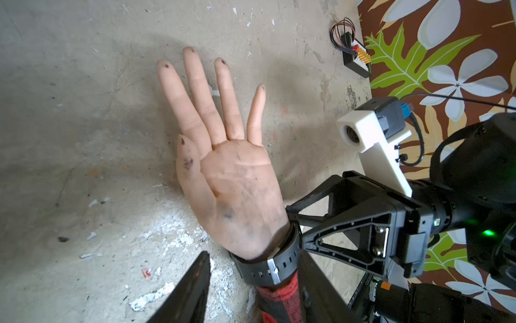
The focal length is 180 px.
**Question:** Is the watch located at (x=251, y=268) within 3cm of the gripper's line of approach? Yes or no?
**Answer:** no

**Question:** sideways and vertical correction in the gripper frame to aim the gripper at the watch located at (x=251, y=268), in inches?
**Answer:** Move the gripper 0.2in left and 2.3in down.

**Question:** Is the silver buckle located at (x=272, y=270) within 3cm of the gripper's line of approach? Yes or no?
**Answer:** no

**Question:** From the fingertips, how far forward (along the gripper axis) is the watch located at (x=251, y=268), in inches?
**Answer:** 1.4in in the pointing direction.

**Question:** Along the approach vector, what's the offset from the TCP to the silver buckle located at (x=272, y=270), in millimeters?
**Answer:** 32mm from the fingertips.

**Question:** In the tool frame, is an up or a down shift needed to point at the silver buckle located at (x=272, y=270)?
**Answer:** You'd move down.

